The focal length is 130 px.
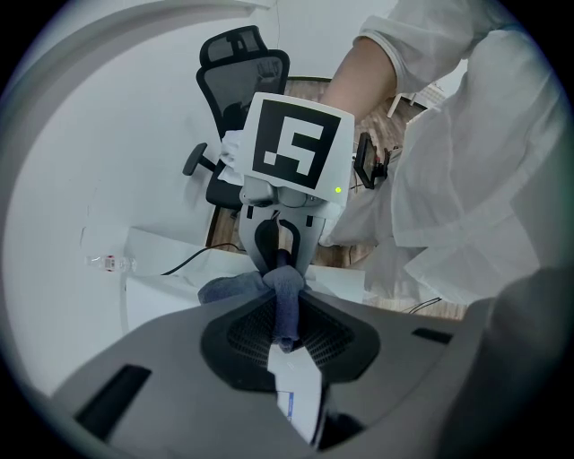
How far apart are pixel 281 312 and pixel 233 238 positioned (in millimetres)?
1171

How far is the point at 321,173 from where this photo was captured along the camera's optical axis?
8.8 cm

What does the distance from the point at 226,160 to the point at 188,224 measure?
541mm

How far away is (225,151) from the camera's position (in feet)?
2.445

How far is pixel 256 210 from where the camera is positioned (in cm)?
14.4

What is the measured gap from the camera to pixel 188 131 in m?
0.685

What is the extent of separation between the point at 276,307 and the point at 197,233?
44.81 inches

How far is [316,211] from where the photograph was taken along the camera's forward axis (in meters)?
0.134

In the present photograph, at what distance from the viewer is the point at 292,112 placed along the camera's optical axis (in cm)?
6.8

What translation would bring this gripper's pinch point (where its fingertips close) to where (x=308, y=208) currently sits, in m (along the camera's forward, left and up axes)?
(0.025, -0.015, 0.073)

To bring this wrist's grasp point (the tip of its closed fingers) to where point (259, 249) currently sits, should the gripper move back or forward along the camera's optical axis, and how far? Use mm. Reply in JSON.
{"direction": "forward", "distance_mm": 48}

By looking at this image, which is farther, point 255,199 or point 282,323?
point 255,199

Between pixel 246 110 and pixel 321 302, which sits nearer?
pixel 321 302

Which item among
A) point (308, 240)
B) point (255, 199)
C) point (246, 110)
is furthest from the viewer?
point (246, 110)

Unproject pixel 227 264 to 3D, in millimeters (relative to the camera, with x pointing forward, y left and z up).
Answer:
(389, 181, -113)

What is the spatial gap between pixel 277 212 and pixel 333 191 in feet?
0.225

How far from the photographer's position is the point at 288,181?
0.321ft

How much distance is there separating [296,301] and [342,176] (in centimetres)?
9.6

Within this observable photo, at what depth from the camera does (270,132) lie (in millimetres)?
78

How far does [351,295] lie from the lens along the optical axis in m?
0.333

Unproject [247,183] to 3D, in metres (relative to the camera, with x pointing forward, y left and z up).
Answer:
(0.106, 0.032, 0.036)

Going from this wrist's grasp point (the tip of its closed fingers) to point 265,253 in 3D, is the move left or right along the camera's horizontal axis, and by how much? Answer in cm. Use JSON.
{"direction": "left", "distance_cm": 3.4}

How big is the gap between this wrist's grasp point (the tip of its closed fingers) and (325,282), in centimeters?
27.2

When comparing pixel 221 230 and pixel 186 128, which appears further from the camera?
pixel 221 230

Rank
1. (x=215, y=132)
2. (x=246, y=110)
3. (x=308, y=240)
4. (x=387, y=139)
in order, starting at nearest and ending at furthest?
1. (x=308, y=240)
2. (x=246, y=110)
3. (x=215, y=132)
4. (x=387, y=139)

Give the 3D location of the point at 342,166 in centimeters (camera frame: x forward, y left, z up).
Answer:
(8.2, -3.7, 4.1)

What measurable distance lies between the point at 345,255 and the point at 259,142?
1147 millimetres
